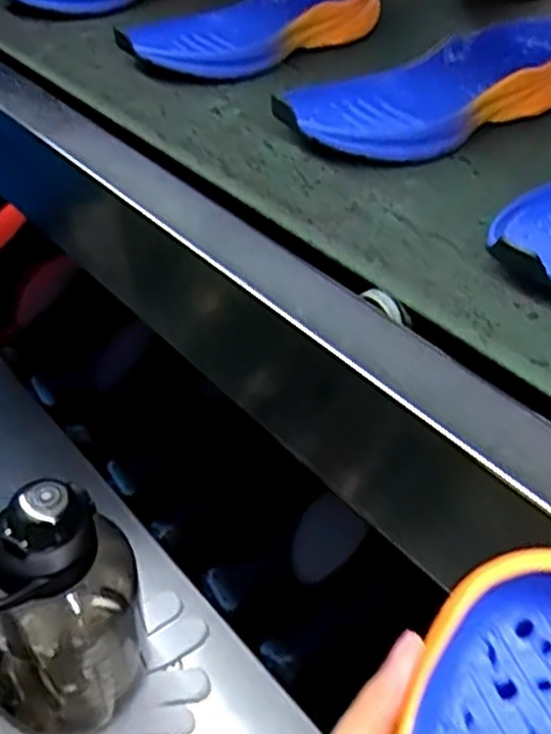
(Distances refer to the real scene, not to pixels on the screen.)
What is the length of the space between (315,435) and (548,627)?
1.430ft

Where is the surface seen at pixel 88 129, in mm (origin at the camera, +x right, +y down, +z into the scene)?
(-134, -170, 558)

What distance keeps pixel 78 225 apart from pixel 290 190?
32.57 inches

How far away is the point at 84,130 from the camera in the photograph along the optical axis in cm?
56.0

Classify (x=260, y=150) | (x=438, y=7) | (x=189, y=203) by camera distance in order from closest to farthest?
(x=189, y=203)
(x=260, y=150)
(x=438, y=7)

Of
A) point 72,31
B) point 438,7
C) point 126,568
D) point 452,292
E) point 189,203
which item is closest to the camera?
point 452,292

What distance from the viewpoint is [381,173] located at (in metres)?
0.523

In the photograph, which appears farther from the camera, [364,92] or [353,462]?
[353,462]

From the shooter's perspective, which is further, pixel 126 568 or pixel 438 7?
pixel 438 7

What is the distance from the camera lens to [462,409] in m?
0.351

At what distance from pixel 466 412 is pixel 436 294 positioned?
0.090 m

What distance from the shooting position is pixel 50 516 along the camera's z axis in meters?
0.546

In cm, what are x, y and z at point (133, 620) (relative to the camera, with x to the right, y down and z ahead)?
(-12.5, 22.3, 70.1)

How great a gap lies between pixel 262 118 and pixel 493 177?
0.178 metres

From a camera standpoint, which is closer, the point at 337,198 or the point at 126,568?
the point at 337,198

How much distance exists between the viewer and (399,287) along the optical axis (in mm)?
423

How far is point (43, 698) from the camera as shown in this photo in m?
0.641

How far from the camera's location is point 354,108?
55.8cm

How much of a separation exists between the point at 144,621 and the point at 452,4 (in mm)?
681

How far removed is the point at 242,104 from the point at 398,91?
120mm

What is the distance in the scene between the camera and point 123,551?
62.3cm

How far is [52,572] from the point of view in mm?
544

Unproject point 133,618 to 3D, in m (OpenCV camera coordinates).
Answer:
(-0.125, 0.221, 0.701)
